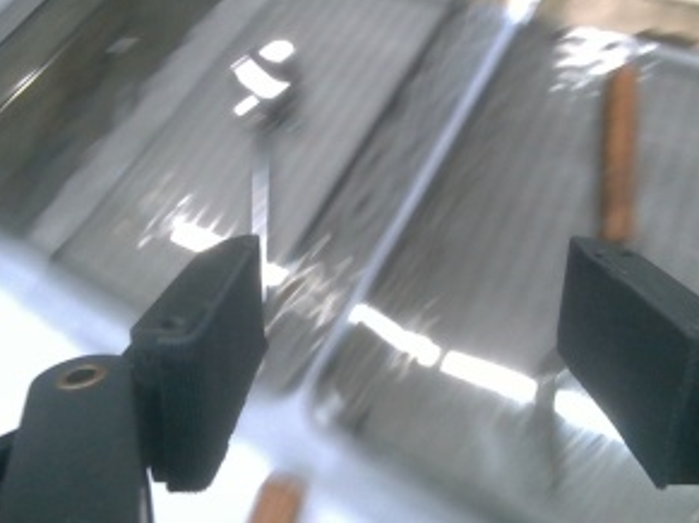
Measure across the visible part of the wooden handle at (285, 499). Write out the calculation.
Physical size: about 1.6 cm
Endpoints: (258, 499), (301, 499)
Size in the image = 301 - 258 = 43 px
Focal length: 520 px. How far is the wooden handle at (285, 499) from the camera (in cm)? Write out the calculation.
Depth = focal length * physical size / size in the image = 520 * 1.6 / 43 = 19.3 cm
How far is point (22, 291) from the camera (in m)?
0.260
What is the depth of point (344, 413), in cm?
21.6
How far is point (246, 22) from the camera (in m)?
0.333
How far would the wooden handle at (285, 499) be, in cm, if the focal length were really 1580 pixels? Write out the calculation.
Depth = focal length * physical size / size in the image = 1580 * 1.6 / 43 = 58.8 cm
